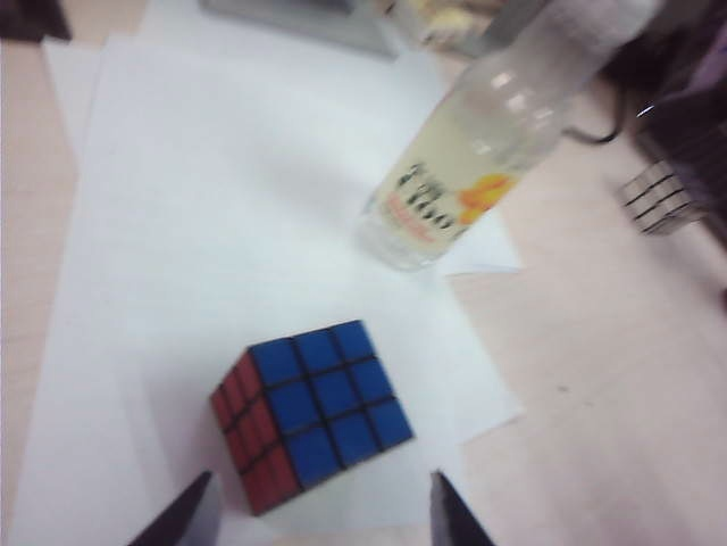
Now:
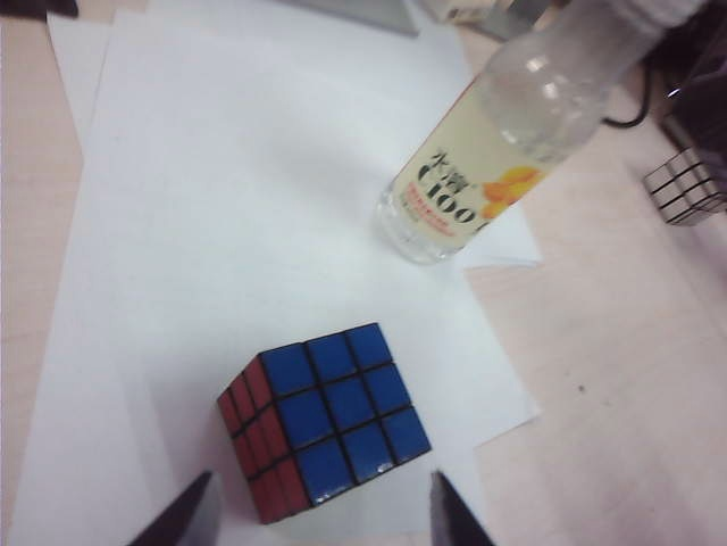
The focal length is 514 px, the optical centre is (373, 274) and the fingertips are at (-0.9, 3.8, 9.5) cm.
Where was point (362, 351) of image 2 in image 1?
[347, 345]
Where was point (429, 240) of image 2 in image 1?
[412, 247]
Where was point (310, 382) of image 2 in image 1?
[298, 373]
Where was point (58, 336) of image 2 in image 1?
[56, 337]
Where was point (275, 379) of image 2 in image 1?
[264, 370]
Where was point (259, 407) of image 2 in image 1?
[249, 398]
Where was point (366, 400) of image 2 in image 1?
[351, 391]
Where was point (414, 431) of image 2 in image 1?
[396, 420]
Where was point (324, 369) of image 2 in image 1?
[311, 361]
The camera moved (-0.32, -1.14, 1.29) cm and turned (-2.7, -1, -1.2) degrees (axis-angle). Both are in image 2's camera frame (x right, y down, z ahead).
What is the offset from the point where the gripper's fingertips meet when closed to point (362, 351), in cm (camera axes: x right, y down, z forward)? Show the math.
In image 1: (347, 345)
Lens distortion: small
With the camera's turn undone = (347, 345) rotated by (2.7, 1, 1.2) degrees = (355, 320)
Shift in y = 320 - 351 = -31 px
Pixels from centre = 320 - 274 = 46 px
Depth = (focal length * move down - pixels from centre * move ahead) / shift = (514 * (-1.14) - 46 * 1.29) / (-31) = (-585.96 - 59.34) / (-31) = -645.3 / (-31) = 20.8 cm
Right of the camera = (x - centre x) * depth / focal length = (362 - 373) * 20.8 / 514 = -0.4 cm
Down from the camera = (y - centre y) * depth / focal length = (351 - 274) * 20.8 / 514 = 3.1 cm
From the fingertips = (right, down, depth) - fingertips = (-0.4, 3.1, 20.8) - (-0.9, 3.8, 9.5) = (0.5, -0.7, 11.3) cm
Would the fingertips close on that exact spot? no
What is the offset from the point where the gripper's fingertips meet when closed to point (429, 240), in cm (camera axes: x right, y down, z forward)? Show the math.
In image 1: (412, 247)
Lens distortion: small
With the camera's turn undone = (412, 247) rotated by (2.7, 1, 1.2) degrees = (422, 223)
Shift in y = 223 - 240 = -17 px
Pixels from centre = 223 - 274 = -51 px
Depth = (focal length * move down - pixels from centre * move ahead) / shift = (514 * (-1.14) - (-51) * 1.29) / (-17) = (-585.96 - (-65.79)) / (-17) = -520.17 / (-17) = 30.6 cm
Right of the camera = (x - centre x) * depth / focal length = (429 - 373) * 30.6 / 514 = 3.3 cm
Down from the camera = (y - centre y) * depth / focal length = (240 - 274) * 30.6 / 514 = -2.0 cm
From the fingertips = (right, down, depth) - fingertips = (3.3, -2.0, 30.6) - (-0.9, 3.8, 9.5) = (4.2, -5.8, 21.1) cm
Would the fingertips close on that exact spot? no
